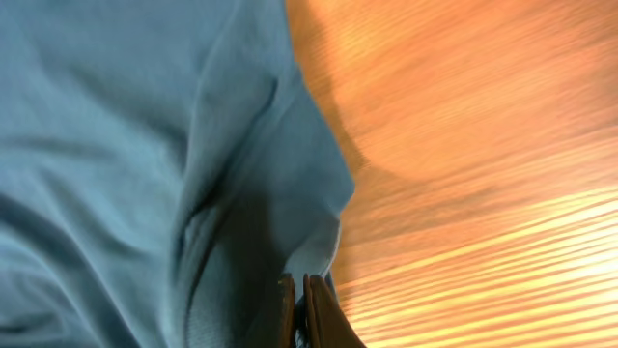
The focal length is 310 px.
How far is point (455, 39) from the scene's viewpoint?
18.5 centimetres

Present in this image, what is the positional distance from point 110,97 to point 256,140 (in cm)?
14.1

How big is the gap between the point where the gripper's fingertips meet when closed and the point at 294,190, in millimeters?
132

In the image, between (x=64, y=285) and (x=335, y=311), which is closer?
(x=335, y=311)

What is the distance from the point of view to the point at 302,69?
0.214m

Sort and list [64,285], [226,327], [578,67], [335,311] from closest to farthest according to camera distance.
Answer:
1. [335,311]
2. [578,67]
3. [226,327]
4. [64,285]

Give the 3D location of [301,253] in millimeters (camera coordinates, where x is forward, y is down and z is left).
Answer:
(229, 59, 3)

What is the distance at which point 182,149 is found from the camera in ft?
0.813

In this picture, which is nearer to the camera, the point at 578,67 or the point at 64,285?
the point at 578,67

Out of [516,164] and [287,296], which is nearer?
[287,296]

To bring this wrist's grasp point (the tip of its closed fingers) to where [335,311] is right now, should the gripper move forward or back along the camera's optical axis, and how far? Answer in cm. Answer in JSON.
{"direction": "back", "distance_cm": 2.7}

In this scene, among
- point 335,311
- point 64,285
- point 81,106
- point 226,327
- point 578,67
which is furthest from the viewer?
point 64,285

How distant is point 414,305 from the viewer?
21.8 cm

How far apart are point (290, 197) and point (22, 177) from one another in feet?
0.925

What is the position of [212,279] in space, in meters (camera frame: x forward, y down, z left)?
(0.248, 0.085, 0.074)

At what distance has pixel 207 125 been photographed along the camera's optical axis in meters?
0.231

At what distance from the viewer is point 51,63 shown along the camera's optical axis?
27.6 centimetres

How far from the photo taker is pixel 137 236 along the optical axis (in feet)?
0.897

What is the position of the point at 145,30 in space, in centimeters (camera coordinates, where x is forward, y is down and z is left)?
(24.4, -11.2, 12.6)

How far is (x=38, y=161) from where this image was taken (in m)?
0.298

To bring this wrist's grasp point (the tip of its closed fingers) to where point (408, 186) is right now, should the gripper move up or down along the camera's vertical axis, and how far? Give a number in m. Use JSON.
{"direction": "up", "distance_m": 0.026}

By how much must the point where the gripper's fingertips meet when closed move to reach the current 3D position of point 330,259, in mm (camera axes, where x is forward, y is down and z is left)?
(128, 26, -18)

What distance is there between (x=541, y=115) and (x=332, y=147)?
0.407 ft

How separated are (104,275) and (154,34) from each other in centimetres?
21.6

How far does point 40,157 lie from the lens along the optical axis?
29.6cm

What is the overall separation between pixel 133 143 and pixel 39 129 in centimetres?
11.3

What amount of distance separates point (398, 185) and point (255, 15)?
149 millimetres
